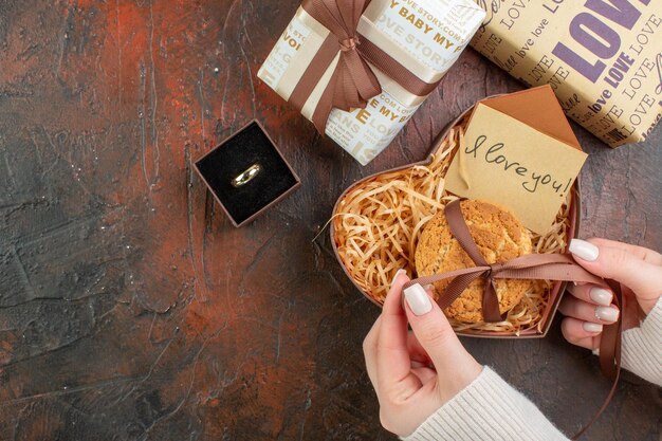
Query: Find the true width of the round cookie at x=490, y=244.
Result: Roughly 7.2 centimetres.
Query: Find the true width of the ring box at x=240, y=163.
Result: Roughly 5.2 centimetres.
Query: Find the true width of the gift box at x=423, y=195.
Result: Roughly 15.6 centimetres.
Query: Find the true width of the heart-shaped box at x=389, y=258.
Result: Roughly 14.9 centimetres.
